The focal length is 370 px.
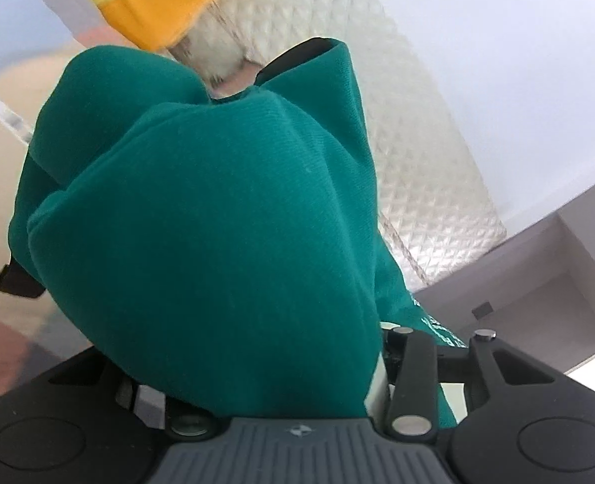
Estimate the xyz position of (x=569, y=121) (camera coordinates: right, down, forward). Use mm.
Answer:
(991, -430, 1057)

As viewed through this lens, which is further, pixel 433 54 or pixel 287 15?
pixel 433 54

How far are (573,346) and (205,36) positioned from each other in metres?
1.647

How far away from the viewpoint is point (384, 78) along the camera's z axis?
934 millimetres

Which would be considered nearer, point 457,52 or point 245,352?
point 245,352

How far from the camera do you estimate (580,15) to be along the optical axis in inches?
32.62

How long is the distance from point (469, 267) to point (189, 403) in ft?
4.767

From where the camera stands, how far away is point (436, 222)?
1194mm

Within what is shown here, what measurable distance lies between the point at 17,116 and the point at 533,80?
1352mm

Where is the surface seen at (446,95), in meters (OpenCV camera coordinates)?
(0.453, -0.443, 1.023)

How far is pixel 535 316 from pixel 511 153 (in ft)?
2.381

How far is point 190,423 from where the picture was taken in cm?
6.4

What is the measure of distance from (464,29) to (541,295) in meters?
1.164

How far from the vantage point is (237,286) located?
0.214 ft

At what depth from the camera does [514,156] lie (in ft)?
3.760

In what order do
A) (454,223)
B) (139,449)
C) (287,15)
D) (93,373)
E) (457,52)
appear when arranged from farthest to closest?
(454,223), (457,52), (287,15), (93,373), (139,449)

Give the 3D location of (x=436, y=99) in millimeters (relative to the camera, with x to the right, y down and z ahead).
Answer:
(399, -407, 978)

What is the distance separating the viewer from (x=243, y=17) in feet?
2.674

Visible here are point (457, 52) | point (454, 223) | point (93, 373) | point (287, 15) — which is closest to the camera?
point (93, 373)

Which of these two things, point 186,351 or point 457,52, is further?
point 457,52

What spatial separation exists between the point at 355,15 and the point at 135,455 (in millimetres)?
1015

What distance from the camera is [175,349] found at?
0.067 metres

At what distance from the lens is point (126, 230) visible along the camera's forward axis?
64 millimetres
